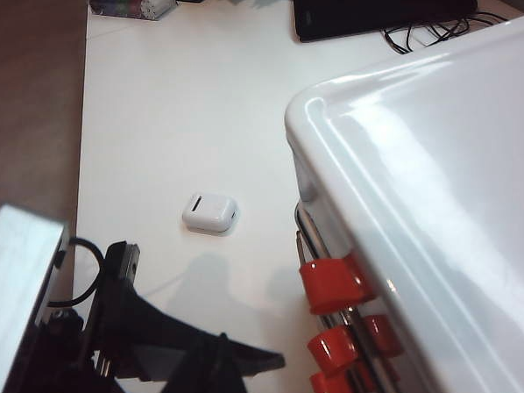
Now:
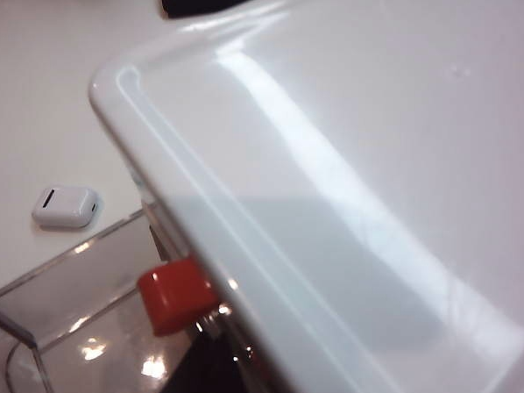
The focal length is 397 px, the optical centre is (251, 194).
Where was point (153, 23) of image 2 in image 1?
[288, 46]
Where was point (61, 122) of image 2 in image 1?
[205, 136]
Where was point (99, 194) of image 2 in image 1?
[237, 203]
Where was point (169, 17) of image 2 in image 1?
[301, 41]
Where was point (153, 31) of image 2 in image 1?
[287, 54]
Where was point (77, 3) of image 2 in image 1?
[218, 29]
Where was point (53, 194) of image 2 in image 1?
[201, 200]
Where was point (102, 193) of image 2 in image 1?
[239, 202]
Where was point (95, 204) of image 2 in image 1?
[234, 212]
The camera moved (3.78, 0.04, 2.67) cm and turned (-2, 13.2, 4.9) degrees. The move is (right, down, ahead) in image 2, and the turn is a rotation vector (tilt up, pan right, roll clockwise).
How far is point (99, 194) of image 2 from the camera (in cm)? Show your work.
In image 1: (237, 203)
Lens distortion: small
Without the rotation = (237, 203) rotated by (2, -13.2, -4.9) degrees = (143, 194)
Disparity in x = 143 − 99 = 44 px
Pixels from centre = 143 − 251 = -108 px
Depth = (focal length × move right − pixels from centre × move ahead) / disparity = (397 × 3.78 − (-108) × 2.67) / 44 = (1500.66 − (-288.36)) / 44 = 1789.02 / 44 = 40.7 cm
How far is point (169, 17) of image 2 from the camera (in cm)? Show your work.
In image 1: (301, 41)
Lens distortion: small
Without the rotation = (301, 41) rotated by (2, -13.2, -4.9) degrees = (195, 25)
Disparity in x = 195 − 169 = 26 px
Pixels from centre = 195 − 251 = -56 px
Depth = (focal length × move right − pixels from centre × move ahead) / disparity = (397 × 3.78 − (-56) × 2.67) / 26 = (1500.66 − (-149.52)) / 26 = 1650.18 / 26 = 63.5 cm
